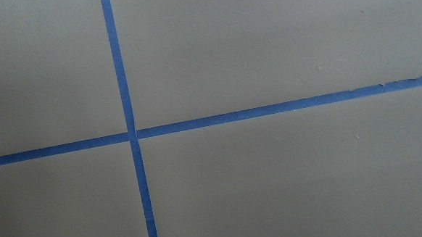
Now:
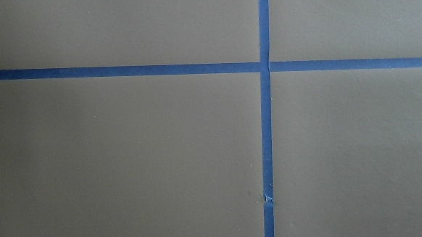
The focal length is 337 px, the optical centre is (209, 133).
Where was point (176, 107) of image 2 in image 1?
[61, 184]
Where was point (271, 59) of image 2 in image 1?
[137, 128]
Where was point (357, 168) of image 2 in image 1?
[233, 215]
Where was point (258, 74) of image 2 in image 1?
[128, 143]
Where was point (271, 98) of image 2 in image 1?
[143, 163]
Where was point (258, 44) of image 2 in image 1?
[123, 116]
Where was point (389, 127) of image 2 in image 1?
[256, 174]
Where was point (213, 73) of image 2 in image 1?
[88, 148]
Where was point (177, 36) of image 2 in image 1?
[51, 120]
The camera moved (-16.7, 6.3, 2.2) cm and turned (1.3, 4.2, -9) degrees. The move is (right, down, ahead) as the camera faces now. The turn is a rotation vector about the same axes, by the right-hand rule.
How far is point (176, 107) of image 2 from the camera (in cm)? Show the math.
Match in image 1: (61, 184)
Lens distortion: small
With the camera's turn undone = (61, 184) rotated by (-1.3, -4.2, 9) degrees = (23, 167)
Shift in x = 23 - 176 = -153 px
Pixels from centre = 23 - 209 = -186 px
Depth = (focal length * move right - pixels from centre * move ahead) / shift = (337 * (-16.7) - (-186) * 2.2) / (-153) = (-5627.9 - (-409.2)) / (-153) = -5218.7 / (-153) = 34.1 cm
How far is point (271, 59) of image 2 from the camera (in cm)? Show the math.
Match in image 1: (137, 128)
Lens distortion: small
With the camera's turn undone = (137, 128) rotated by (-1.3, -4.2, 9) degrees = (112, 122)
Shift in x = 112 - 271 = -159 px
Pixels from centre = 112 - 209 = -97 px
Depth = (focal length * move right - pixels from centre * move ahead) / shift = (337 * (-16.7) - (-97) * 2.2) / (-159) = (-5627.9 - (-213.4)) / (-159) = -5414.5 / (-159) = 34.1 cm
